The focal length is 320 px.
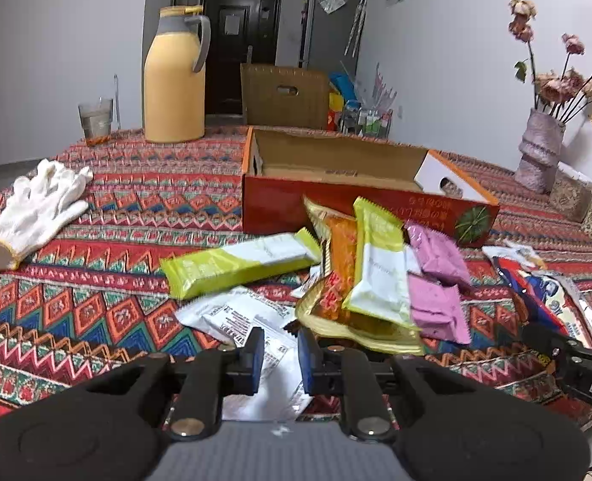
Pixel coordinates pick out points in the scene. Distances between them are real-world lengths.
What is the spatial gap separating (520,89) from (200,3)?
4596 mm

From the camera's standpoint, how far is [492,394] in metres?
0.06

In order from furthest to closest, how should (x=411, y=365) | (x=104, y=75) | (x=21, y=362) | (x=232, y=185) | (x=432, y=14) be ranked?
(x=104, y=75) → (x=432, y=14) → (x=232, y=185) → (x=21, y=362) → (x=411, y=365)

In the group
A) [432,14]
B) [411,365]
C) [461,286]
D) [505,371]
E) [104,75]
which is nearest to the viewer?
[411,365]

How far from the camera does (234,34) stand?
13.013ft

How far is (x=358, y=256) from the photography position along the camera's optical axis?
238 millimetres

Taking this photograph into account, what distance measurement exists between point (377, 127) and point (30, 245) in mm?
2182

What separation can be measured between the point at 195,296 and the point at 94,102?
0.61 metres

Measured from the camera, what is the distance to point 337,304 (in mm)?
212

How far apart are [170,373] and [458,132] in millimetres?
1616

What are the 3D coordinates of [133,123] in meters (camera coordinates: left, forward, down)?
(1.455, 2.470, -1.081)

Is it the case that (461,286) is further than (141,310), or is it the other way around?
(461,286)

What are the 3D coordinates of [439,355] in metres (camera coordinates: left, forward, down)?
(-0.117, 0.225, 0.091)

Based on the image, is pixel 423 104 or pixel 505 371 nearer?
pixel 505 371

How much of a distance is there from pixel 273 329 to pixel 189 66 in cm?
58.3

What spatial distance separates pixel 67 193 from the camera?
34.6 cm

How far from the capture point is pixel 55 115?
7.324ft

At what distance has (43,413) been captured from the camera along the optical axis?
0.151 feet

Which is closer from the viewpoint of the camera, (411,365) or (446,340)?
(411,365)

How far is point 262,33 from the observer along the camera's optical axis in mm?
4012

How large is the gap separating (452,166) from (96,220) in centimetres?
52.3

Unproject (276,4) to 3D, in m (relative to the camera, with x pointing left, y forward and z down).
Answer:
(0.237, 3.769, -3.534)

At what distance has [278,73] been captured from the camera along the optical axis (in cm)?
120.2
